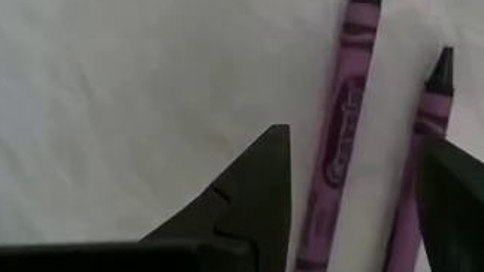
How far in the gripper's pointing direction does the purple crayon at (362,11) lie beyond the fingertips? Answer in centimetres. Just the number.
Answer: 1.6
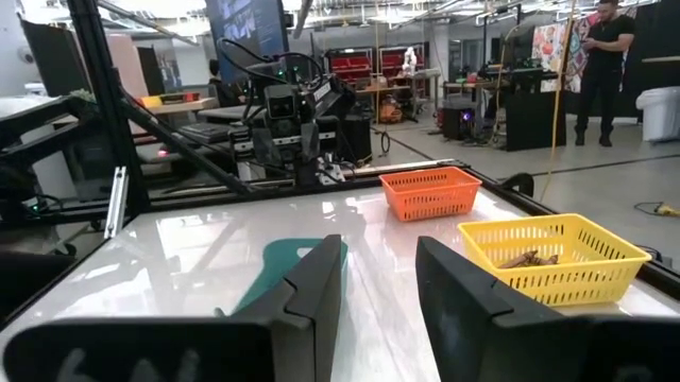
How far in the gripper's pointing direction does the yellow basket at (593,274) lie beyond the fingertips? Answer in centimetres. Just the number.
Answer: 17.6
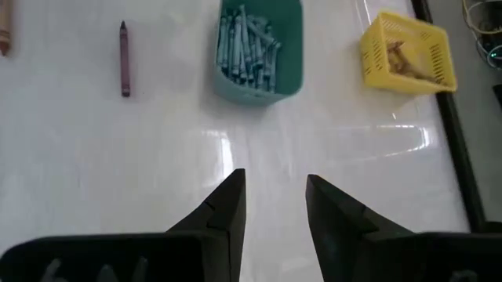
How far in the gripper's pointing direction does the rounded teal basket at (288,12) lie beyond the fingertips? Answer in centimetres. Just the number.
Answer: 28.6
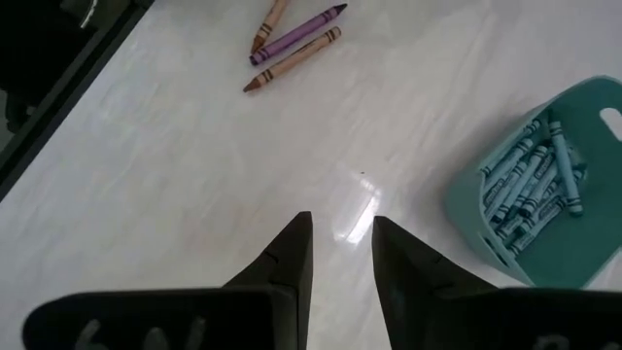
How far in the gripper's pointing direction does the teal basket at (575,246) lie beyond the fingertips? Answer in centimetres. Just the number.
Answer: 11.3
